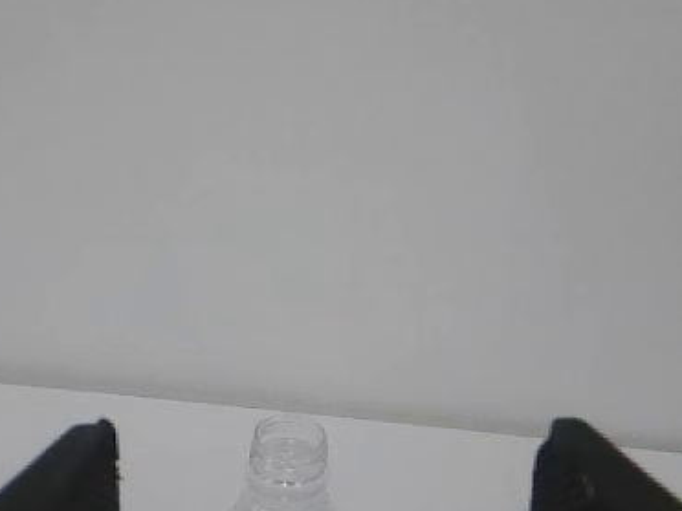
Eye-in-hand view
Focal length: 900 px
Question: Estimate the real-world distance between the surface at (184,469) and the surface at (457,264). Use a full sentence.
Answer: The real-world distance between the surface at (184,469) and the surface at (457,264) is approximately 22.5 centimetres.

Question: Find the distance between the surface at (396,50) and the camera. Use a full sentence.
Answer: The camera is separated from the surface at (396,50) by 54.6 centimetres.

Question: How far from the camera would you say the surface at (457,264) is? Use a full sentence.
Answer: The camera is separated from the surface at (457,264) by 60.8 centimetres.

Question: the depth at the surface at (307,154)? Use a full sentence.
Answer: The z-distance from the camera to the surface at (307,154) is 58.1 centimetres.

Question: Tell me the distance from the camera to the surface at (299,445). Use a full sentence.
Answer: From where the picture was taken, the surface at (299,445) is about 33.3 centimetres away.

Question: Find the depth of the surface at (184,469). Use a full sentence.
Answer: The surface at (184,469) lies at roughly 57.9 centimetres from the camera.

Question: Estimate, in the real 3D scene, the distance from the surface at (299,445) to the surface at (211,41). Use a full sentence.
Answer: Between the surface at (299,445) and the surface at (211,41), the distance is 30.5 centimetres.

